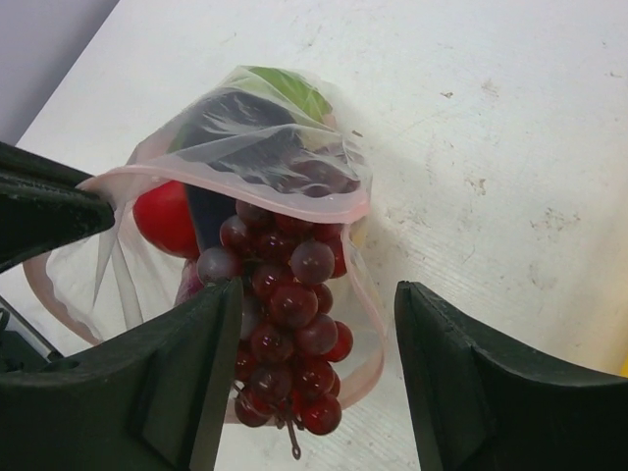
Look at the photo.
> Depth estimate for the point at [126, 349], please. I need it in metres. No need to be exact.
0.08
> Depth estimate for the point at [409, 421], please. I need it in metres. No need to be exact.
0.34
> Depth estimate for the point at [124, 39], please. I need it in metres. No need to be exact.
0.54
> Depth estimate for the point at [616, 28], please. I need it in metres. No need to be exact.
0.37
